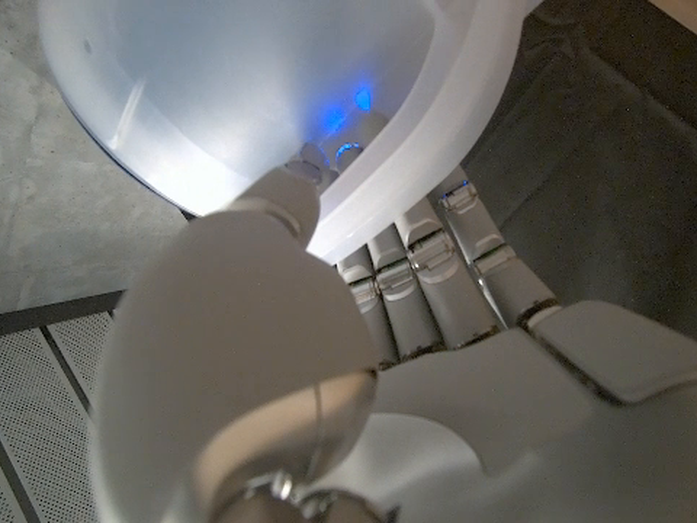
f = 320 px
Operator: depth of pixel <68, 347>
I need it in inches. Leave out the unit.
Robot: 48.3
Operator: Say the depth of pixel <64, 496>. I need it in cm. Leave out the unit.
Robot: 95.8
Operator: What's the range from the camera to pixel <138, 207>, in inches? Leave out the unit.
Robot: 49.0
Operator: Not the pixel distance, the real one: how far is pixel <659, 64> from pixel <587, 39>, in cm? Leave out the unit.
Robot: 9.2
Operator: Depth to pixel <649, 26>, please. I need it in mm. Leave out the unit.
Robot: 376
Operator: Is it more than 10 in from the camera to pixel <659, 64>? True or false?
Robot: True
